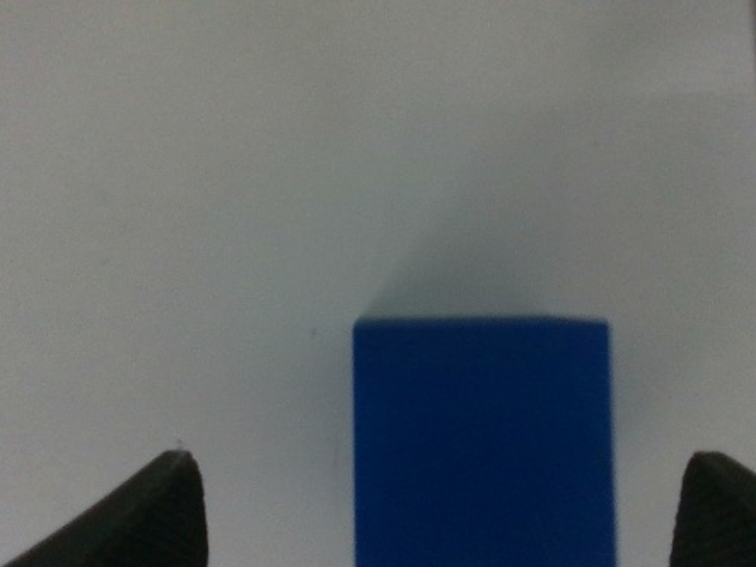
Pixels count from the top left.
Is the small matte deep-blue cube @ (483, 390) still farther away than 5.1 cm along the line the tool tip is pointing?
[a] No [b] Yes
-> a
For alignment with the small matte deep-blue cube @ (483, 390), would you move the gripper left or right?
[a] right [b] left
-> a
